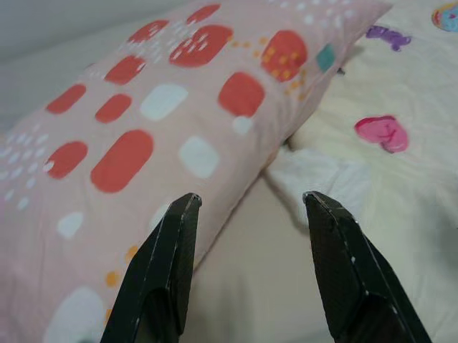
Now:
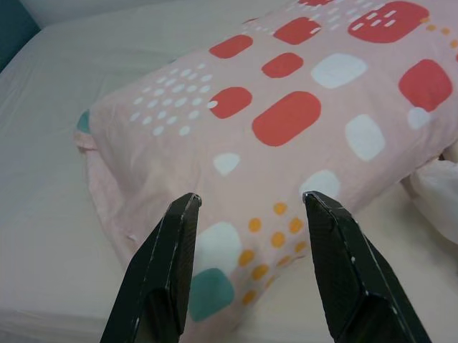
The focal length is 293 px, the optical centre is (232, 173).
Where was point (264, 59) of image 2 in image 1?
[97, 106]
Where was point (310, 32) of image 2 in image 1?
[137, 69]
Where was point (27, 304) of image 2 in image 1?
out of view
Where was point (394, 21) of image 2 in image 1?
[206, 44]
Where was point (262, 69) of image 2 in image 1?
[96, 116]
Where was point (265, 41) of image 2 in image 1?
[97, 87]
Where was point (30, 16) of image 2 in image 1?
out of view
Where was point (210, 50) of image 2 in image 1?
[47, 107]
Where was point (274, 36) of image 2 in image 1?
[105, 79]
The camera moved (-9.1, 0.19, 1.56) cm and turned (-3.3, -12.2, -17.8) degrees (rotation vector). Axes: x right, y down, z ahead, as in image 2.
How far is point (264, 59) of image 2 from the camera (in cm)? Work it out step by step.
Match in image 1: (97, 106)
Lens distortion: small
Corrected for the turn = (97, 106) rotated by (3.3, 12.2, 17.8) degrees = (192, 66)
Parallax in x = 192 - 264 = -72 px
Pixels from centre = 192 - 232 = -40 px
Depth = (focal length * move right - pixels from centre * move ahead) / parallax = (293 * (-9.1) - (-40) * 1.56) / (-72) = (-2666.3 - (-62.4)) / (-72) = -2603.9 / (-72) = 36.2 cm
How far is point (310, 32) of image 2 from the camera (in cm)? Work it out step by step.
Match in image 1: (137, 69)
Lens distortion: small
Corrected for the turn = (137, 69) rotated by (3.3, 12.2, 17.8) degrees = (238, 39)
Parallax in x = 238 - 310 = -72 px
Pixels from centre = 238 - 232 = 6 px
Depth = (focal length * move right - pixels from centre * move ahead) / parallax = (293 * (-9.1) - 6 * 1.56) / (-72) = (-2666.3 - 9.36) / (-72) = -2675.66 / (-72) = 37.2 cm
